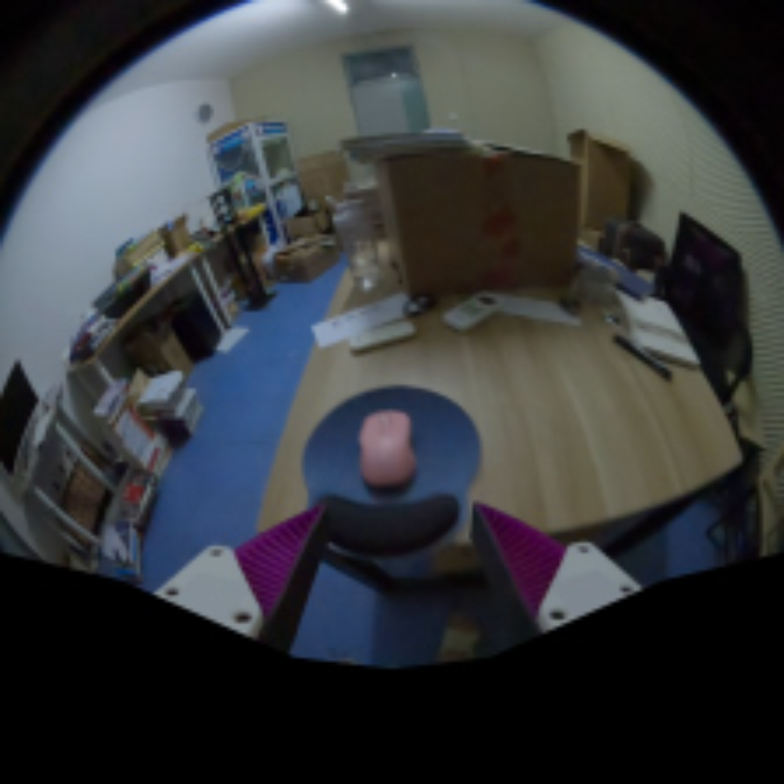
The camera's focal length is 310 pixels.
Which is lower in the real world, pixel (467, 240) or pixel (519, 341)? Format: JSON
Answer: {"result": "pixel (519, 341)"}
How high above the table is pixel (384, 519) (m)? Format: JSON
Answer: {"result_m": 0.027}
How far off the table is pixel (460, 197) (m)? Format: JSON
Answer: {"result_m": 0.217}
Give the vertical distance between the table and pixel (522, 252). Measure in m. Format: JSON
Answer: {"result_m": 0.090}
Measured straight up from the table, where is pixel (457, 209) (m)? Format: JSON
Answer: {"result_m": 0.192}
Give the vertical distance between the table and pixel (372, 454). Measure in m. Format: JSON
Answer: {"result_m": 0.039}
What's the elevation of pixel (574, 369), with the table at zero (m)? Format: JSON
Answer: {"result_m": 0.000}
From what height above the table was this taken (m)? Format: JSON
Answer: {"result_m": 0.329}
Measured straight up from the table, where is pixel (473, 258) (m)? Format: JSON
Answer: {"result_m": 0.082}
